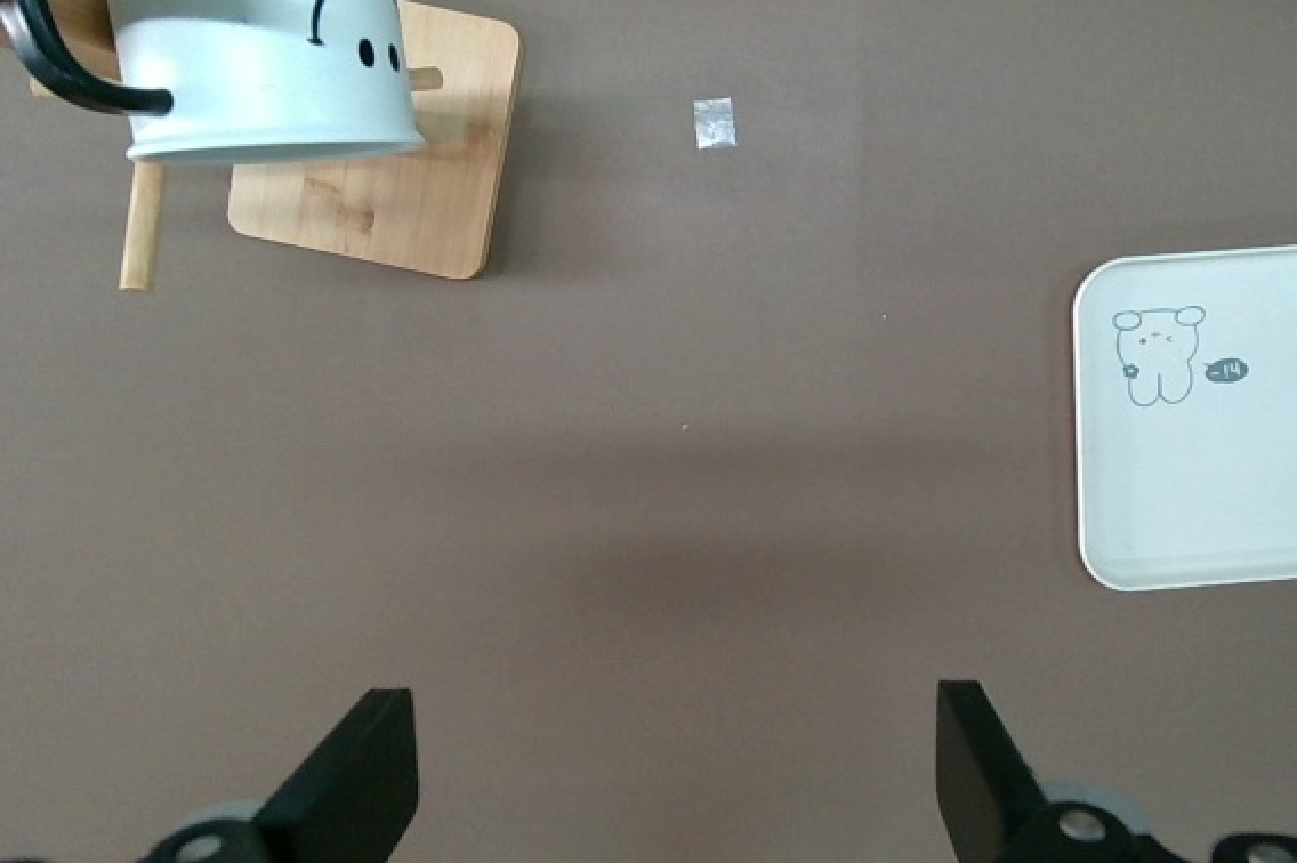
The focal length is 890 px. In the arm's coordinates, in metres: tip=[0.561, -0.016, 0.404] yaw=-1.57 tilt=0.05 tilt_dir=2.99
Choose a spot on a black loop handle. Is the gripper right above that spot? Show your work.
Black loop handle: pixel (49, 65)
Spot straight below the gripper: (727, 378)
Gap right in the picture ~ -0.183 m
Gap up in the picture ~ 0.139 m
Picture right, in the arm's axes = (cos(yaw), sin(yaw)) = (cos(-1.57), sin(-1.57)) = (0.001, -1.000)
Picture up, in the arm's axes = (-sin(yaw), cos(yaw)) = (1.000, 0.001)
Move = gap right * picture right + gap up * picture up = -0.183 * (0.001, -1.000) + 0.139 * (1.000, 0.001) = (0.139, 0.183) m
Target = tip + move = (0.561, -0.016) + (0.139, 0.183) = (0.700, 0.167) m
Length of the move = sqrt(0.139**2 + 0.183**2) = 0.230 m
Lined up (within 0.02 m)? 0.230 >= 0.02, so no
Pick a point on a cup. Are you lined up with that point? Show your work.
Cup: pixel (261, 51)
Spot straight below the gripper: (727, 378)
Gap right in the picture ~ -0.136 m
Gap up in the picture ~ 0.147 m
Picture right, in the arm's axes = (cos(yaw), sin(yaw)) = (cos(-1.57), sin(-1.57)) = (0.001, -1.000)
Picture up, in the arm's axes = (-sin(yaw), cos(yaw)) = (1.000, 0.001)
Move = gap right * picture right + gap up * picture up = -0.136 * (0.001, -1.000) + 0.147 * (1.000, 0.001) = (0.147, 0.136) m
Target = tip + move = (0.561, -0.016) + (0.147, 0.136) = (0.708, 0.120) m
Length of the move = sqrt(0.147**2 + 0.136**2) = 0.200 m
Lined up (within 0.02 m)? 0.200 >= 0.02, so no
